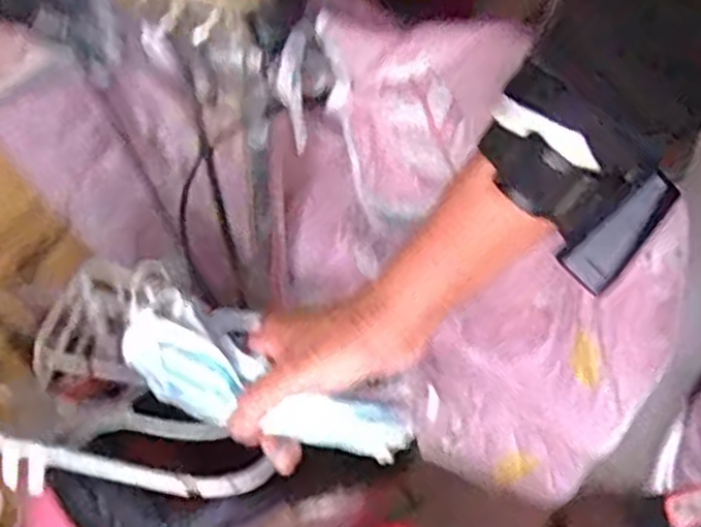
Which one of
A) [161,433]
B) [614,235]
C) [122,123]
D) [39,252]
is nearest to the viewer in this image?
[614,235]

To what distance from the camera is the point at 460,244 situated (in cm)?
43.5

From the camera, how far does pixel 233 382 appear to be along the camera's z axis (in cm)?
46.8

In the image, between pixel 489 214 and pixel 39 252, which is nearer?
pixel 489 214

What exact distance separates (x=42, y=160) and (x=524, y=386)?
506 millimetres

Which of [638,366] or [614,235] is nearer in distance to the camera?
[614,235]

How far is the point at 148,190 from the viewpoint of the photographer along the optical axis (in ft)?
2.844

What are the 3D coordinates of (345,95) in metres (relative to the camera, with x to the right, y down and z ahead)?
(-0.002, -0.108, 0.534)

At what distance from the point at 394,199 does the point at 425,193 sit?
1.04 inches

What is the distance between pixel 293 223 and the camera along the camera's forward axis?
2.534 feet

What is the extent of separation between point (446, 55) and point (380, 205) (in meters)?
0.108

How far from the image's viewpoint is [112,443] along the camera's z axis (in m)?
0.480

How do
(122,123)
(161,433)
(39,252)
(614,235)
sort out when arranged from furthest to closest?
(39,252) → (122,123) → (161,433) → (614,235)

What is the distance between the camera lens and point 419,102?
50.4 cm

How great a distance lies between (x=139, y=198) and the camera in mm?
874

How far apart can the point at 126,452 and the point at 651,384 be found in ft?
1.971

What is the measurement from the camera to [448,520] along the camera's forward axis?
1.217 metres

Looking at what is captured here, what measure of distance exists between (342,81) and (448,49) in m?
0.071

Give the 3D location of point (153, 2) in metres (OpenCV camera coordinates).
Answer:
(-0.113, -0.151, 0.495)

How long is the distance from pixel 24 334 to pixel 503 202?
2.237 ft

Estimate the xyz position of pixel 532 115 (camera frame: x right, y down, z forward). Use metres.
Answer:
(0.093, -0.075, 0.412)

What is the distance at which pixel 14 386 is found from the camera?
3.098 feet

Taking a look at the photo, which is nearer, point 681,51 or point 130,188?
point 681,51
